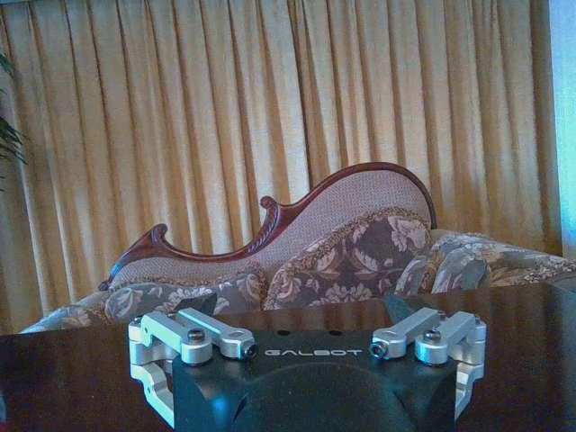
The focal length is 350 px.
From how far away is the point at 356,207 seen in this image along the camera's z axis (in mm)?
1661

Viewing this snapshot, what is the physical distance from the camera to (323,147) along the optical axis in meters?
2.27

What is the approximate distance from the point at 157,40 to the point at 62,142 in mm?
904

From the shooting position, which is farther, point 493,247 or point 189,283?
point 189,283

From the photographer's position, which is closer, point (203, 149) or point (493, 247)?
point (493, 247)

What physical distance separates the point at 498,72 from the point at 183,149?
206.8 centimetres

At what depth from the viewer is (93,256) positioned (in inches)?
92.34

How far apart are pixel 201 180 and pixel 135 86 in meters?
0.73

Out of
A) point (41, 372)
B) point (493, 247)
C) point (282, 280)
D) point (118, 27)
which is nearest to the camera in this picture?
point (41, 372)

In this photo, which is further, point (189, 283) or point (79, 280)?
point (79, 280)

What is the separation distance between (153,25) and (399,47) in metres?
1.56

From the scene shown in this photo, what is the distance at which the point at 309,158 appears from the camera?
2.22 meters

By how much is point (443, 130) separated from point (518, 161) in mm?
532

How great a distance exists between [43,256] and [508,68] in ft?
10.68

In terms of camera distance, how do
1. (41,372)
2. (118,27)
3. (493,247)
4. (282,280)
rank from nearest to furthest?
1. (41,372)
2. (493,247)
3. (282,280)
4. (118,27)

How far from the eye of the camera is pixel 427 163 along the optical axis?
2261 millimetres

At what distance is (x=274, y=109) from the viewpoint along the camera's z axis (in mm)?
2226

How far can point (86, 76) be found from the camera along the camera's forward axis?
7.323ft

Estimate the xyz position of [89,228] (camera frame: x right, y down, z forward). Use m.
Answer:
(-1.294, 0.064, 2.323)

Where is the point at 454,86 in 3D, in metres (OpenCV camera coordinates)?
(1.083, -0.842, 2.229)

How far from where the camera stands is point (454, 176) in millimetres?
2273

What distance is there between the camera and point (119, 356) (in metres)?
0.47

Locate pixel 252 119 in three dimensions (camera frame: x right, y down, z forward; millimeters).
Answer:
(-202, -631, 2232)
